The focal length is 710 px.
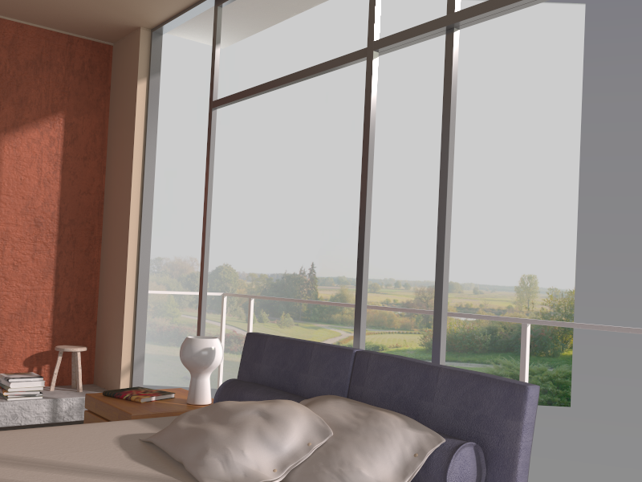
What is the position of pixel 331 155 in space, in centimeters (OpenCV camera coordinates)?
(32, -271, 2265)

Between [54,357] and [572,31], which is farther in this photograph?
[572,31]

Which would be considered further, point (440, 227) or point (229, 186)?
point (229, 186)

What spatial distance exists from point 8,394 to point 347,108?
18650 mm

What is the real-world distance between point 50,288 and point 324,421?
402cm

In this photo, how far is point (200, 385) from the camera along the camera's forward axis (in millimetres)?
3627

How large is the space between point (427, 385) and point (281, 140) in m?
20.6

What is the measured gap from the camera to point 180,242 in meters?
22.7

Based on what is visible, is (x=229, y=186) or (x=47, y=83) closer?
(x=47, y=83)

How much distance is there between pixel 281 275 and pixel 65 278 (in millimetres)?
16666

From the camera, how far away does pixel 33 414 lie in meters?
5.13

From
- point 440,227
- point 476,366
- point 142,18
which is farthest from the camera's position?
point 476,366

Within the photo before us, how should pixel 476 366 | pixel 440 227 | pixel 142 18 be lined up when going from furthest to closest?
pixel 476 366 → pixel 142 18 → pixel 440 227

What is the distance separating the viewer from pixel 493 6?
2942 mm

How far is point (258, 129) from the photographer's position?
897 inches

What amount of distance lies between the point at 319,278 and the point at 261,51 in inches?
295

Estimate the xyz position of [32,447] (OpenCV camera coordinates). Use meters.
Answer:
(-1.06, 0.76, 2.61)

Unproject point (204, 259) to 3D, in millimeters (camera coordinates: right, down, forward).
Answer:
(-796, 124, 4868)

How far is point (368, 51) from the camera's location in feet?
11.7

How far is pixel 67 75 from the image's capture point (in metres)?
5.90

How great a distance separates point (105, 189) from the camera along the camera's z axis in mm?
6058

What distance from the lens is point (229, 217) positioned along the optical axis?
74.4ft

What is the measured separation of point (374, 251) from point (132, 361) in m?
17.1
